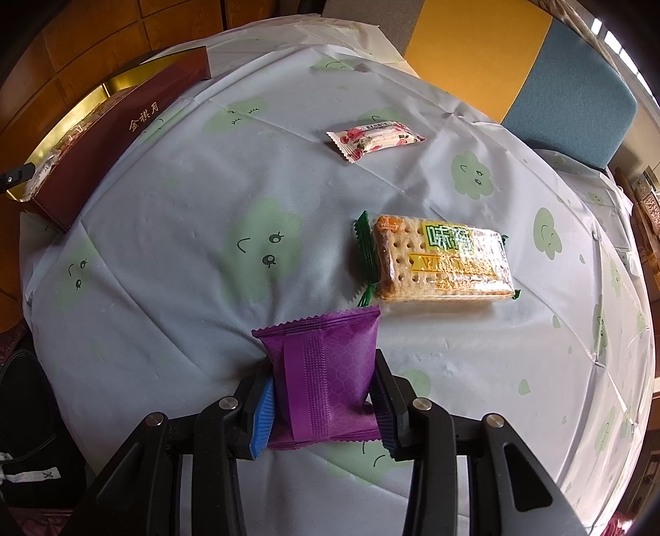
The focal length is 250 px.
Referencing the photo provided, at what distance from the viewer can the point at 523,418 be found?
4.52 inches

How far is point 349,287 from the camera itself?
5.37 inches

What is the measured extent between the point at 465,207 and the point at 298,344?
0.16 meters

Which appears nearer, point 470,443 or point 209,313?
point 470,443

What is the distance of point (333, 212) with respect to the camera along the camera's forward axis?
0.500 feet

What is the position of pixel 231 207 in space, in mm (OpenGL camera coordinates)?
(-59, 51, -148)

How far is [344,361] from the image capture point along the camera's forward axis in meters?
0.10

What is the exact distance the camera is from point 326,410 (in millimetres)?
90

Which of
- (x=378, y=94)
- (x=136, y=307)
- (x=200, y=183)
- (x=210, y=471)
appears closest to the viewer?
(x=210, y=471)

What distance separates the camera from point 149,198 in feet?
0.48

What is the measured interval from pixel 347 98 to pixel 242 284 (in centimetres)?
21.3

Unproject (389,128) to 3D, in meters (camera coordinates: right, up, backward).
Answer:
(0.053, 0.129, -0.171)

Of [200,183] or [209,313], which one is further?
[200,183]

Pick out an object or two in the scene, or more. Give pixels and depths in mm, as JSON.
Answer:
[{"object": "pale tablecloth", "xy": [206, 198], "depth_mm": 149}, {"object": "cracker pack", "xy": [437, 259], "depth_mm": 128}, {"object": "purple snack packet", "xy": [325, 375], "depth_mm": 93}, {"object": "rose-print candy packet", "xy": [375, 137], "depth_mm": 165}]

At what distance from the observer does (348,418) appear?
9.2cm

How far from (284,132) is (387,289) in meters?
0.15

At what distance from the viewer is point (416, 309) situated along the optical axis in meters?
0.14

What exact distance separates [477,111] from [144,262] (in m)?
0.40
